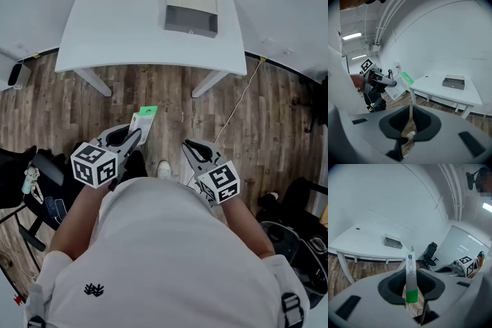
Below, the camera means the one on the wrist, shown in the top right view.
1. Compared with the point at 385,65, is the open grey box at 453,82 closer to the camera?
yes
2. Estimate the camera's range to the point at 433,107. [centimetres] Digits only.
101.9
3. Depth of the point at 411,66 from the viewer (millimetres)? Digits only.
1300
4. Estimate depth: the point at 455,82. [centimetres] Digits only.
38.1
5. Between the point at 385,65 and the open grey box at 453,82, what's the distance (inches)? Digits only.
134.5
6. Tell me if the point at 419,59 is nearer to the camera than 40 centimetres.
no
